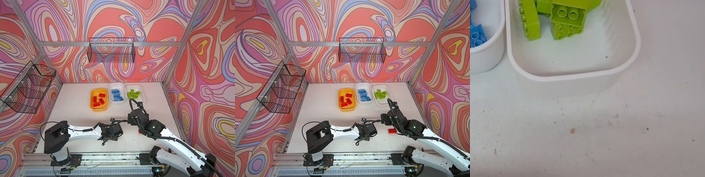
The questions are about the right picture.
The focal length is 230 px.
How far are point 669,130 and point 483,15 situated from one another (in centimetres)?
33.8

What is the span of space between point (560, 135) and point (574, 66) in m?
0.107

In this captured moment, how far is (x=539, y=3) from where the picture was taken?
359mm

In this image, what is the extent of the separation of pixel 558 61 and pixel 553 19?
0.183 feet

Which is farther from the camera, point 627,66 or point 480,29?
point 480,29

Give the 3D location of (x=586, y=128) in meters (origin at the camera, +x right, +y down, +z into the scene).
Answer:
(-0.003, 0.052, 0.319)

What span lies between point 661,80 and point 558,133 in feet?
0.544

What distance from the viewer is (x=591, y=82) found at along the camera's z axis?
11.71 inches

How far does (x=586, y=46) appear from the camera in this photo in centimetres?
38.4

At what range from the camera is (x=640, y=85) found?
367 millimetres

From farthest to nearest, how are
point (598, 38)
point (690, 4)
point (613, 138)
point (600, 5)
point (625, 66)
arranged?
point (690, 4) > point (600, 5) > point (598, 38) > point (613, 138) > point (625, 66)

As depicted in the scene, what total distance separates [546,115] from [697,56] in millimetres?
238

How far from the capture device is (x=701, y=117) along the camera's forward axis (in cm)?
35.6

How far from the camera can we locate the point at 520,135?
0.297 meters

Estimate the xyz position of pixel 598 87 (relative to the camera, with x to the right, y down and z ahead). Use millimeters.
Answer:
(11, 0, 323)

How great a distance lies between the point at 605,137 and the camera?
318 millimetres

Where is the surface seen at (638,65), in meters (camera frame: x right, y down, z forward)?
(0.068, -0.029, 0.383)

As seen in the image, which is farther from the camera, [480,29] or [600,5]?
[600,5]

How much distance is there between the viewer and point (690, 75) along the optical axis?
15.24 inches

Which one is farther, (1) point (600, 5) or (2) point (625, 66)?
(1) point (600, 5)

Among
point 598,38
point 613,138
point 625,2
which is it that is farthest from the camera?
point 598,38

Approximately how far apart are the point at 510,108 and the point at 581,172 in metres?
0.129

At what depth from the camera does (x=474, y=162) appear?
0.871 feet
